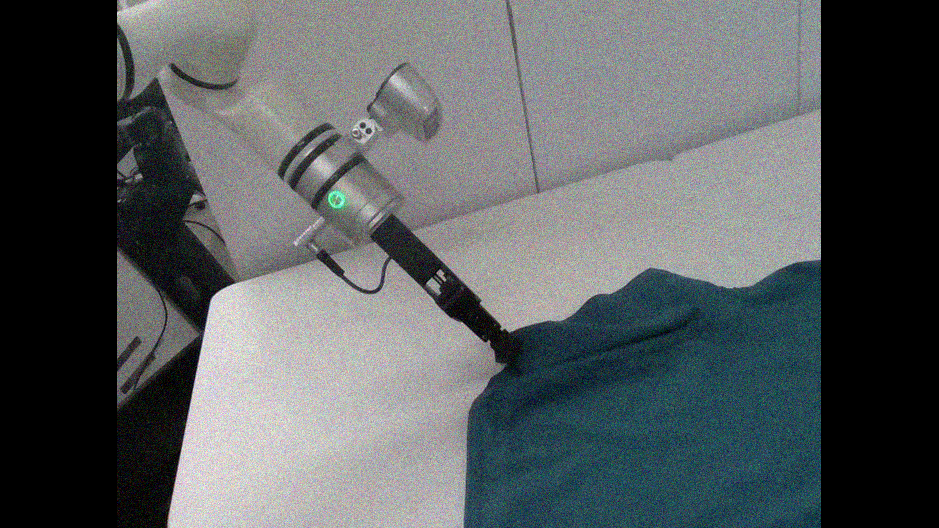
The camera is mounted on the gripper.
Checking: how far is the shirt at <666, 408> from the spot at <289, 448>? 28.0 centimeters
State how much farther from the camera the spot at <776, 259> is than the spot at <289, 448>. 10.6 centimeters
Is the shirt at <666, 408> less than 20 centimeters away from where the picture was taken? no
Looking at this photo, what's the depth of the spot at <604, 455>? 43.6 centimeters
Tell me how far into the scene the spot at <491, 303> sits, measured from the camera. 64.5 centimeters
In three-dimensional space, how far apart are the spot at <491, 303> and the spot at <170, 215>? 116.4 centimeters
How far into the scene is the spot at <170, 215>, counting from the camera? 154.8 centimeters
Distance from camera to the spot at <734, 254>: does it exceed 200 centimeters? no
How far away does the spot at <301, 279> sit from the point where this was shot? 78.0 centimeters
